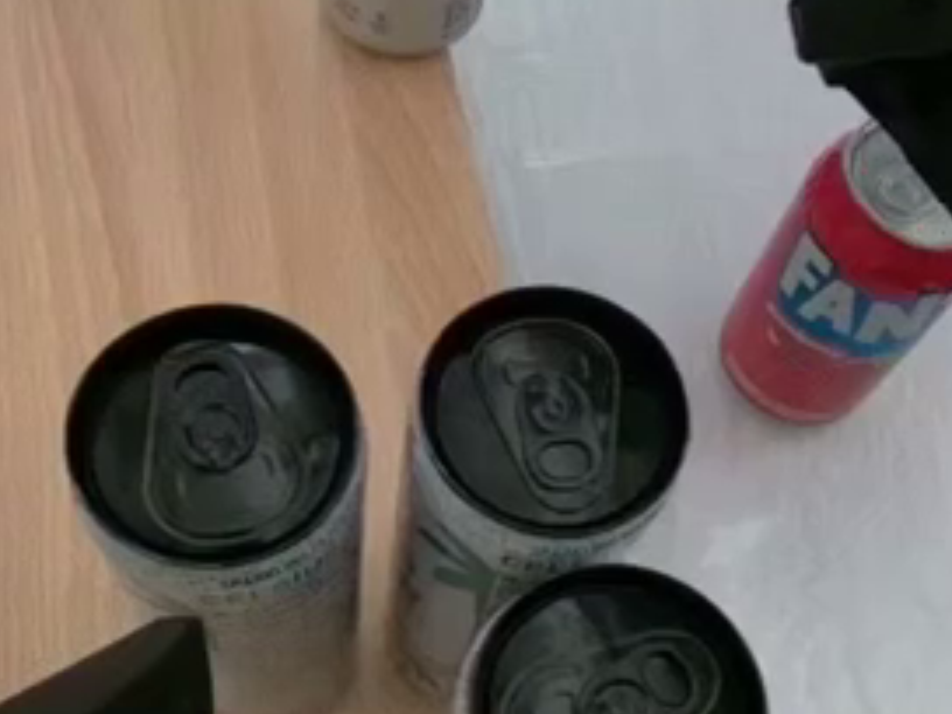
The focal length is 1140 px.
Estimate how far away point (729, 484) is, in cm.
44.6
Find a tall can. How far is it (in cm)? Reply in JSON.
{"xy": [866, 267], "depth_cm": 36.0}
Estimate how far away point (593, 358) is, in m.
0.228
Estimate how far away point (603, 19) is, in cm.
53.0
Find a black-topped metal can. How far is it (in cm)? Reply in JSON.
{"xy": [610, 708], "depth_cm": 20.2}
